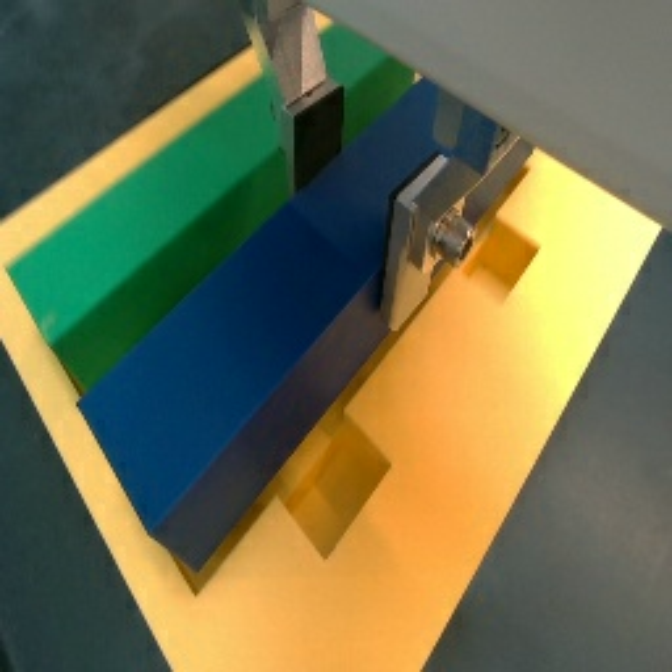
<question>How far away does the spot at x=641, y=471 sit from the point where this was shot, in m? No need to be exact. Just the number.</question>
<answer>0.19</answer>
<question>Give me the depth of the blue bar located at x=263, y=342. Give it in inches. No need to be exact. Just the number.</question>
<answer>4</answer>
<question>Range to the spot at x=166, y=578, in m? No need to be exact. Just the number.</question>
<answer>0.13</answer>
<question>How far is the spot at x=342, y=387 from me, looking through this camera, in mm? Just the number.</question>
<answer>141</answer>
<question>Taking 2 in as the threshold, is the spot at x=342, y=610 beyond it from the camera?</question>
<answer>Yep</answer>
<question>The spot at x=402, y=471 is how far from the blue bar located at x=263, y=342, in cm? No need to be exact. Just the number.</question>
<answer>6</answer>
